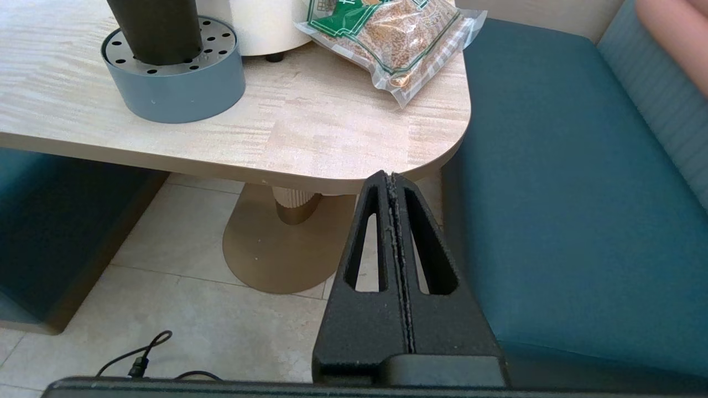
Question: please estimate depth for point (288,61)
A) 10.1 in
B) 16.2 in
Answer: B

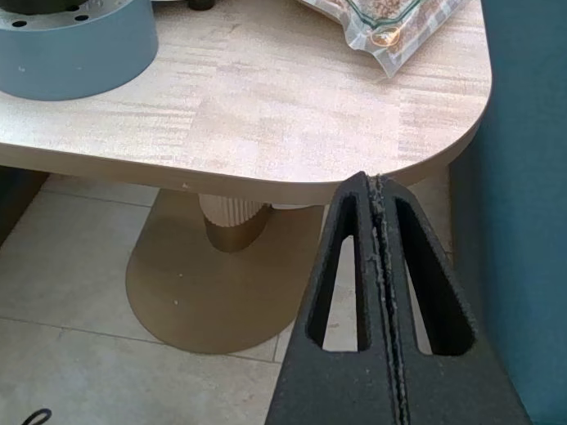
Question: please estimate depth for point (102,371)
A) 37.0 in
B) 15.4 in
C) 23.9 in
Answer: A

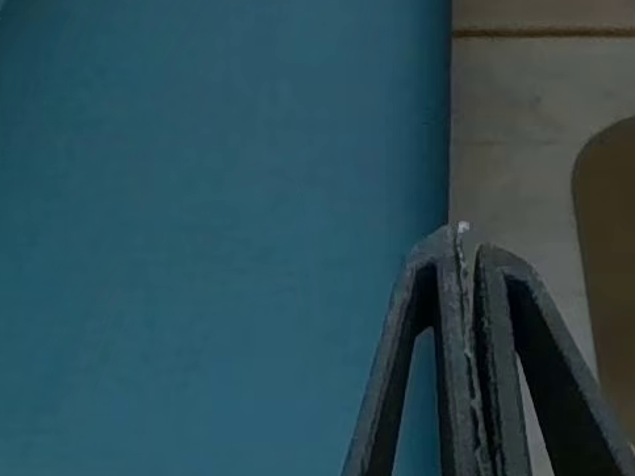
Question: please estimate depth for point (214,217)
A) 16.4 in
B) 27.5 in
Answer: B

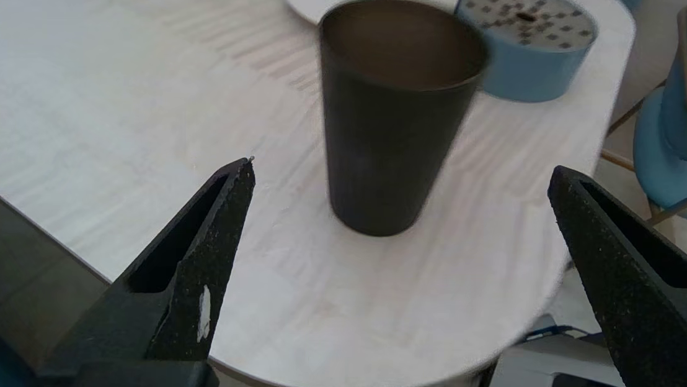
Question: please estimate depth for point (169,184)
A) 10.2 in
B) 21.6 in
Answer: A

